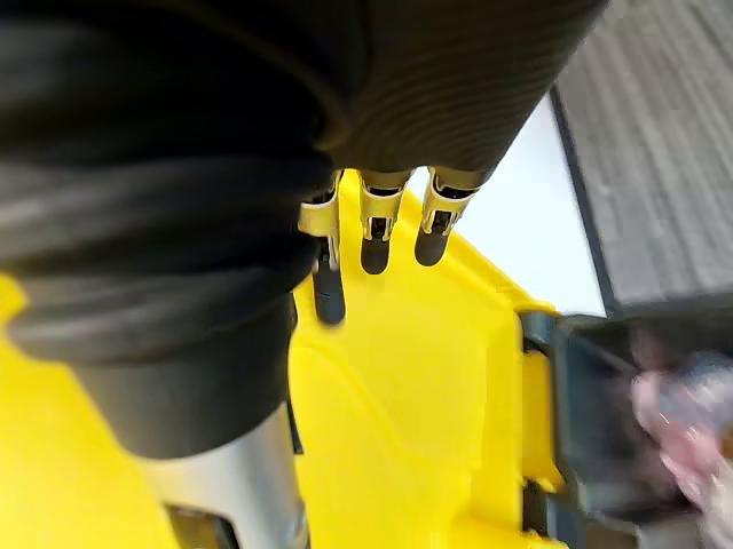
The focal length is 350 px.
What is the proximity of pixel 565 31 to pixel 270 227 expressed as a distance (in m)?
0.052

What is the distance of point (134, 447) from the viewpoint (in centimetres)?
5.5

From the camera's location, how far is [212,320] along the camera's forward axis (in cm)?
4.9

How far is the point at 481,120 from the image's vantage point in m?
0.067

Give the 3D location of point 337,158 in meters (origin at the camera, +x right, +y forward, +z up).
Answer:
(-0.004, 0.074, 0.028)

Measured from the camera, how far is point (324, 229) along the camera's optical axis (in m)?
0.135

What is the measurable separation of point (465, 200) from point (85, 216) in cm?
11.1

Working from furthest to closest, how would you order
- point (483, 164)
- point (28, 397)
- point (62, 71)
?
1. point (28, 397)
2. point (483, 164)
3. point (62, 71)

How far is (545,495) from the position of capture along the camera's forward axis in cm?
20.9

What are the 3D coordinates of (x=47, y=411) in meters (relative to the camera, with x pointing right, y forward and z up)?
(-0.115, 0.128, -0.046)

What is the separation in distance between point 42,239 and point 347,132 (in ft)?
0.154

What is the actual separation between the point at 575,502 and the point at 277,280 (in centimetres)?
24.7

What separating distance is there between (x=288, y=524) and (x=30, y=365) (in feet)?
0.413

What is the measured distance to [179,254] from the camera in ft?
0.153

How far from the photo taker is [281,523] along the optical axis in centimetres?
6.6

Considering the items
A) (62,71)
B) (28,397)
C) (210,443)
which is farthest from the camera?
(28,397)

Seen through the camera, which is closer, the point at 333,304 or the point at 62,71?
the point at 62,71

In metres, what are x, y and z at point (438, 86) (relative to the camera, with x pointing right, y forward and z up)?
(0.013, 0.057, 0.033)

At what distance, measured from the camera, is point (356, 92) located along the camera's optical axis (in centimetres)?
5.5

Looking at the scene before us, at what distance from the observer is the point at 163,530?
0.139 meters

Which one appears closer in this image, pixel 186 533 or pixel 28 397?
pixel 186 533

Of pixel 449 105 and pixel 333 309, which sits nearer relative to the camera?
pixel 449 105

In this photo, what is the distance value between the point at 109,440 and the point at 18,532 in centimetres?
3.7
